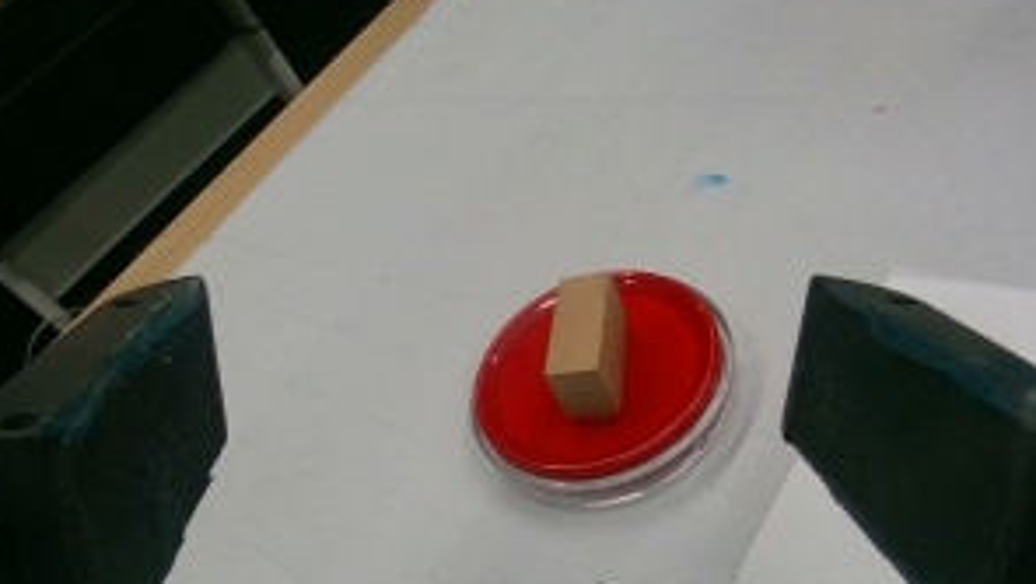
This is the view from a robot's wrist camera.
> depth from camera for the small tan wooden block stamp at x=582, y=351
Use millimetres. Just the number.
200
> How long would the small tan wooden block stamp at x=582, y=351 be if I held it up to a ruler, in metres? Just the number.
0.039
